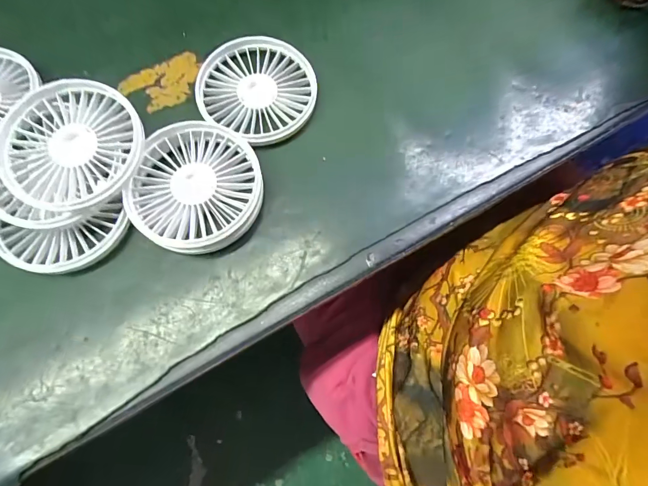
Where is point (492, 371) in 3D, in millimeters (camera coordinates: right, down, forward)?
(84, 64, 191)

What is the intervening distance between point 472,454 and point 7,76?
39.8cm

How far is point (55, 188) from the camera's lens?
0.25 meters

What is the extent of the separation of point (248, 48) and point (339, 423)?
0.37m

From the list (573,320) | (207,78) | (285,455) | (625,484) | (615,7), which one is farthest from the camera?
(285,455)

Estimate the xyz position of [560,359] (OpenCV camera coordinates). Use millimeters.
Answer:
(104, 52, 170)

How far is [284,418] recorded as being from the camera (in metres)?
0.89

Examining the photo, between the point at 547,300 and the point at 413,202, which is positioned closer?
the point at 547,300

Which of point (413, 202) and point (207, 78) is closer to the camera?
point (207, 78)

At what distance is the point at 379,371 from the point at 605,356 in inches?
9.41

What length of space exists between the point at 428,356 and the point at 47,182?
0.29 m

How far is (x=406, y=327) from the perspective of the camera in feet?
1.11

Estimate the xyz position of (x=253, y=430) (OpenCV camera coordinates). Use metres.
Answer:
(-0.162, 0.431, 0.886)

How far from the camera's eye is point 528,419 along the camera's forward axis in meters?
0.17

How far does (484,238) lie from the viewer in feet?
1.06

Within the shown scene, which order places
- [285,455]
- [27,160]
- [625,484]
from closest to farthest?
[625,484]
[27,160]
[285,455]

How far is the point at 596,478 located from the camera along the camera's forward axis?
135 mm

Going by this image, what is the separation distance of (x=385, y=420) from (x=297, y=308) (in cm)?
16.2

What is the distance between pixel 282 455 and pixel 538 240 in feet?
2.75

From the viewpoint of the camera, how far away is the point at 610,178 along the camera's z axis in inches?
9.37

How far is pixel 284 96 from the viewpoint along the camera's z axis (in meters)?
0.29

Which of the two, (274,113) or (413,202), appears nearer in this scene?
(274,113)

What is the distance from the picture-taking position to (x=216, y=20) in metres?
0.32
